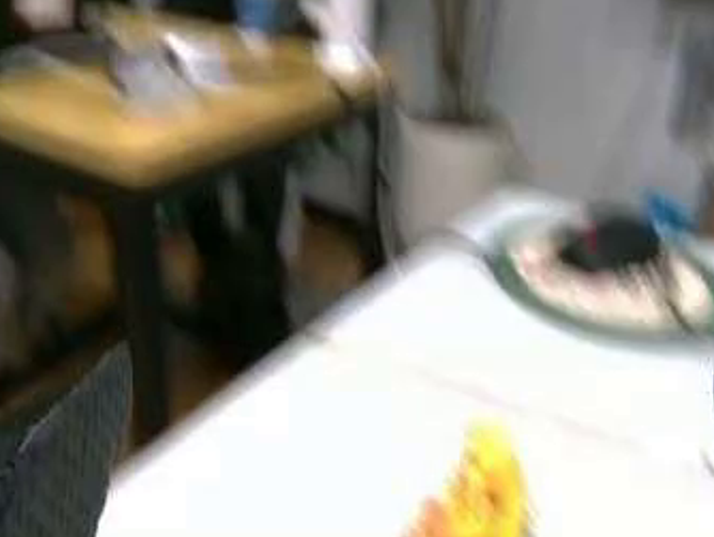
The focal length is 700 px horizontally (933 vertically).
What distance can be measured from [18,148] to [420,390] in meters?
0.866

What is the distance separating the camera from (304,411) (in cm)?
42.9

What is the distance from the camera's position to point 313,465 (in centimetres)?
38.6

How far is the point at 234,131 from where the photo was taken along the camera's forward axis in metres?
1.104

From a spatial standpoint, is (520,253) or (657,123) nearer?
(520,253)

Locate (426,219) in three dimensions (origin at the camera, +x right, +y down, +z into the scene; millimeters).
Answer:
(221, -110, 2245)

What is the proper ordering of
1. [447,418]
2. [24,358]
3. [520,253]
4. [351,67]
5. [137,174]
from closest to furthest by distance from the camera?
[447,418] < [520,253] < [137,174] < [351,67] < [24,358]

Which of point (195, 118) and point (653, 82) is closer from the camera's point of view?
point (195, 118)

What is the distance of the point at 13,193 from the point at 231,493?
1485 mm

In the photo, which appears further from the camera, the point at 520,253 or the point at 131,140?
the point at 131,140

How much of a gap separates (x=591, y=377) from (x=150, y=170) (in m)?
0.687

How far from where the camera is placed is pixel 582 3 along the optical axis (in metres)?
2.295

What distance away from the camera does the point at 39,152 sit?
3.450ft

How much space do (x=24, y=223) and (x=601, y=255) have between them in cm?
142.5

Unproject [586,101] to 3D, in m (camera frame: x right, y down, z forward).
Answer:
(0.756, -0.403, 2.338)

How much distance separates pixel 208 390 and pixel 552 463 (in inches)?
64.50

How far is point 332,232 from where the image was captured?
292.4 centimetres

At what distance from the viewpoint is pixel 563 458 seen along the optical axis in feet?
1.313

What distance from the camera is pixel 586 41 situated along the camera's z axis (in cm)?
230.5

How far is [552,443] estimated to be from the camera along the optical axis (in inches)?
16.16

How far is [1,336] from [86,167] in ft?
3.073

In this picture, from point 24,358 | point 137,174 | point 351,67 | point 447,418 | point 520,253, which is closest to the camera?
point 447,418

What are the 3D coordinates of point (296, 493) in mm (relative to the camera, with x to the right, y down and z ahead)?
(-33, 91, 365)
